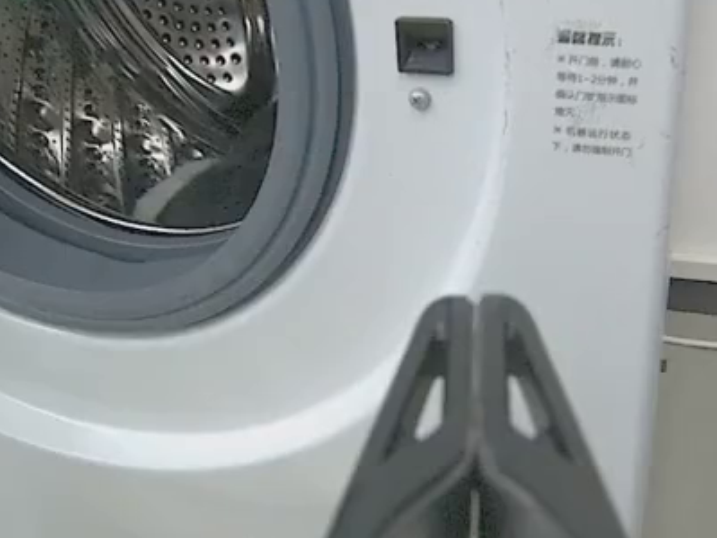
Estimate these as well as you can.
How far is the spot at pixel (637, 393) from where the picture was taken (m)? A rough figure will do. 0.37 m.
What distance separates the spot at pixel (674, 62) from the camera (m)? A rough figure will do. 0.29 m.
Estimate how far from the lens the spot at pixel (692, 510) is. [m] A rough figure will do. 0.73 m.
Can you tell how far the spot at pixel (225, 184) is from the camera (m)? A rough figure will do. 0.62 m.
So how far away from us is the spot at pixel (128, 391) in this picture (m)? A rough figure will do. 0.52 m.
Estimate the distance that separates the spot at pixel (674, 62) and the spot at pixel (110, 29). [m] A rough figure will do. 0.53 m.
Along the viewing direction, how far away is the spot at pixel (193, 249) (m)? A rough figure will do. 0.52 m.
